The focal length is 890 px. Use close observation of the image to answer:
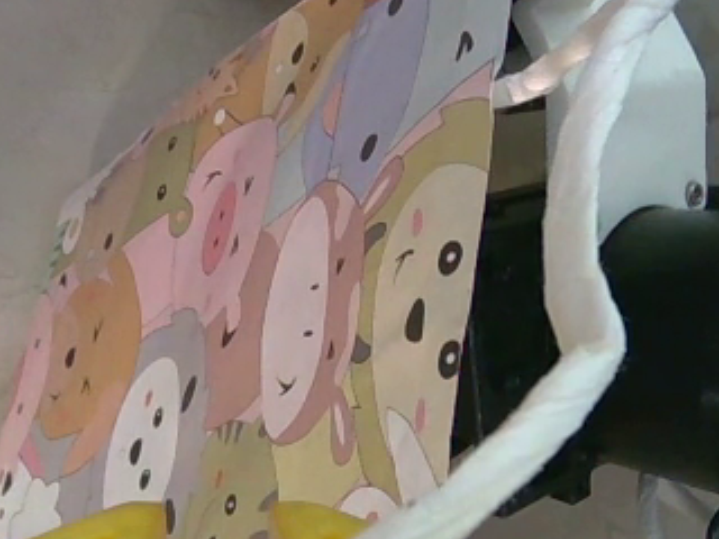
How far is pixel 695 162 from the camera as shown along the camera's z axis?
0.659ft

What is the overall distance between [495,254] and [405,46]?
48mm

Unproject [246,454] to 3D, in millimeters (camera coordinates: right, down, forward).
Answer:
(-21, 33, 161)

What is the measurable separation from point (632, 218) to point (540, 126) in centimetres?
2.6

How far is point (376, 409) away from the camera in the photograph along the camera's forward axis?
13.3 cm

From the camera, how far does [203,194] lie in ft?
0.731

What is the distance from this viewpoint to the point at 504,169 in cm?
19.4

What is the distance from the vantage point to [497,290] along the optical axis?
7.24 inches

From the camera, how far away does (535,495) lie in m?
0.197

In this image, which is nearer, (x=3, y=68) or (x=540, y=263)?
(x=540, y=263)

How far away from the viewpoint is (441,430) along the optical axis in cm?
12.1

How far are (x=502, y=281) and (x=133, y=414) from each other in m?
0.096

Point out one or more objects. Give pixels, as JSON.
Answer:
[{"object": "white handle", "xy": [571, 326]}]

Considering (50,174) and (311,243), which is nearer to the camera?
(311,243)

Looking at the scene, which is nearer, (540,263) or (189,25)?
(540,263)

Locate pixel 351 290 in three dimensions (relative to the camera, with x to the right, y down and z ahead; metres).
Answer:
(-0.002, 0.003, 0.148)

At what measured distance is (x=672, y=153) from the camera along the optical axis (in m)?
0.196
